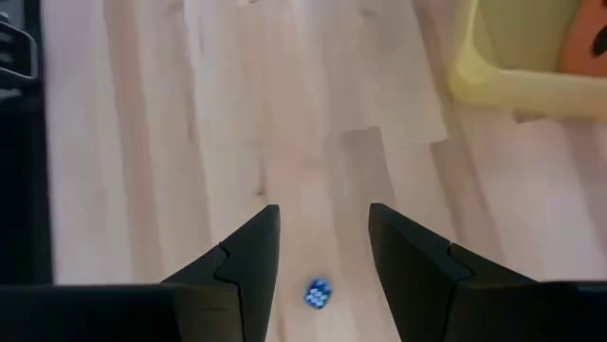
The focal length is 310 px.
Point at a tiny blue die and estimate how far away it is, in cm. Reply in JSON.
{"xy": [318, 292], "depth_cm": 19.9}
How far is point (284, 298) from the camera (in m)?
0.215
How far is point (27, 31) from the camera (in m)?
0.283
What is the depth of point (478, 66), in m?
0.156
